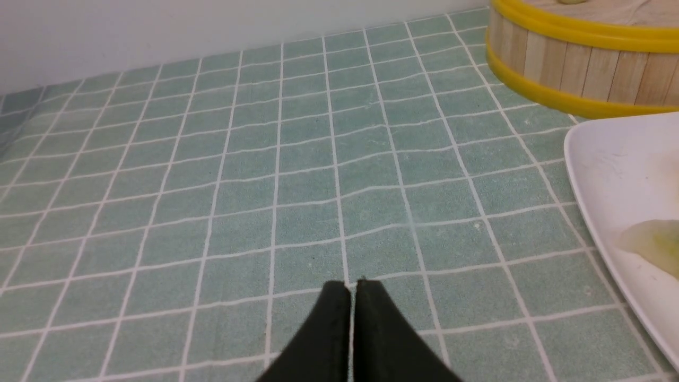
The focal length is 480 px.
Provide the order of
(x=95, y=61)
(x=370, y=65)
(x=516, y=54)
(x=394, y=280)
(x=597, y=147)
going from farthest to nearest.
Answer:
(x=95, y=61) > (x=370, y=65) > (x=516, y=54) > (x=597, y=147) > (x=394, y=280)

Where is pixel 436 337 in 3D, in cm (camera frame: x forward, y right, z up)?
(25.4, 5.0, -7.5)

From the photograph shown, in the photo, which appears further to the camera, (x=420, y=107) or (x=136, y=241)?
(x=420, y=107)

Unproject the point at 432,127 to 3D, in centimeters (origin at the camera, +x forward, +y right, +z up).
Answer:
(39.5, 7.5, 5.8)

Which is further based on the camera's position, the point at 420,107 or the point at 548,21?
the point at 420,107

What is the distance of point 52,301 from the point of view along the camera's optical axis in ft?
1.024

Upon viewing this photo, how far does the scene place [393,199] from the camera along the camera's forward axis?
1.107 ft

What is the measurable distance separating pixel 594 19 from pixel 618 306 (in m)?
0.289

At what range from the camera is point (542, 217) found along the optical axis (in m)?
0.305

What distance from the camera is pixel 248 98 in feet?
1.553

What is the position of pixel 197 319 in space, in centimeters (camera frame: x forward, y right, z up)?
(28.5, -8.5, -7.3)

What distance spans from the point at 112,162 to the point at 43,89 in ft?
0.698

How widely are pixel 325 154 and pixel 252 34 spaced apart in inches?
9.47

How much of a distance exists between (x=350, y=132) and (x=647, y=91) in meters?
0.221

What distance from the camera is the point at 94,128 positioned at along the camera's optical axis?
47.1 centimetres

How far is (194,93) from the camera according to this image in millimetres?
498

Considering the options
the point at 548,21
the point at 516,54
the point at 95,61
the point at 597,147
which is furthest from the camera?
the point at 95,61

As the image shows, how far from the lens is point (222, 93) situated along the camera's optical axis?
49.0 centimetres

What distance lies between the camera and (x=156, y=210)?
0.365 m

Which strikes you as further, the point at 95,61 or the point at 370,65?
the point at 95,61

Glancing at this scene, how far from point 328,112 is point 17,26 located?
35.9 centimetres

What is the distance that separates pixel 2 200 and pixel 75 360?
0.203 meters

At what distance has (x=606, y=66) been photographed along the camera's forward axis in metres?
0.346
